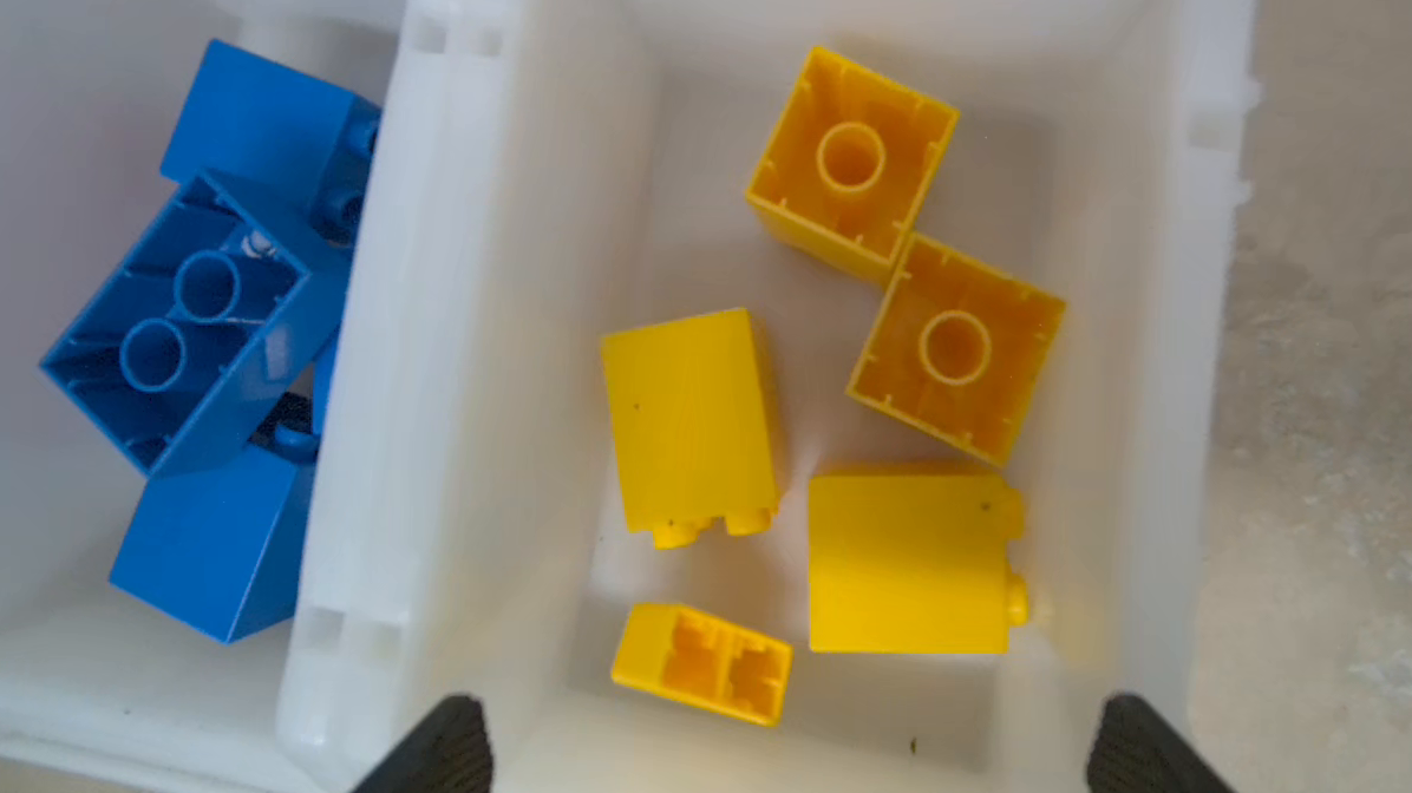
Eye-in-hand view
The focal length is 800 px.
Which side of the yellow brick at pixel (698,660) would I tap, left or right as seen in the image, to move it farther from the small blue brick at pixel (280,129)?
Left.

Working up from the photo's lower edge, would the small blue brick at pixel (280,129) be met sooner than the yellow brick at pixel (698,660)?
No.

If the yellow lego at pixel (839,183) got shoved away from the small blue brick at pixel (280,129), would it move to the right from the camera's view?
Yes.

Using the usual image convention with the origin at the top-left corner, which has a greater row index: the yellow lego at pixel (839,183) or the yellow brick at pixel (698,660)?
The yellow brick.

